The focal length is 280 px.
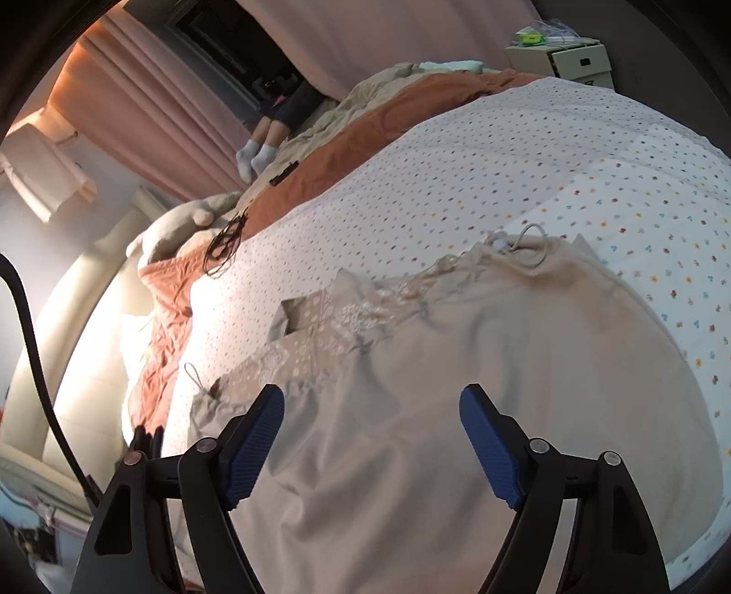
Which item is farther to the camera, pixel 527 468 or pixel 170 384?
pixel 170 384

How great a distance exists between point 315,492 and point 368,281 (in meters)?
0.251

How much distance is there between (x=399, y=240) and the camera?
1.324 feet

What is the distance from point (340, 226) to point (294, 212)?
24.6cm

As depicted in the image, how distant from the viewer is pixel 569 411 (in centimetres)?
15.0

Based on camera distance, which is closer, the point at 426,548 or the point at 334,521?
the point at 426,548

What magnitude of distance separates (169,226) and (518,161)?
1.267 m

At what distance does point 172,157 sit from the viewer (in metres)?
1.188

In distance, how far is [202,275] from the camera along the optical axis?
852 mm

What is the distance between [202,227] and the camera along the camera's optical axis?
104.2 centimetres

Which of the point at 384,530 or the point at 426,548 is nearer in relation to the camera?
the point at 426,548

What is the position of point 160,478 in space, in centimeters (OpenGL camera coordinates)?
(-6.2, -4.9, -5.5)

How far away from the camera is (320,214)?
2.069 ft

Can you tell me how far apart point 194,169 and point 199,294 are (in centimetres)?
104.2

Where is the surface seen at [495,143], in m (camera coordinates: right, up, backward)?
(0.221, 0.297, -0.387)

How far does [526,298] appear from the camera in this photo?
0.710 feet

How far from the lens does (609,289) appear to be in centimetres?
17.0

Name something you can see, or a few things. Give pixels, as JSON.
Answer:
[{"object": "nightstand", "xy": [567, 60]}]
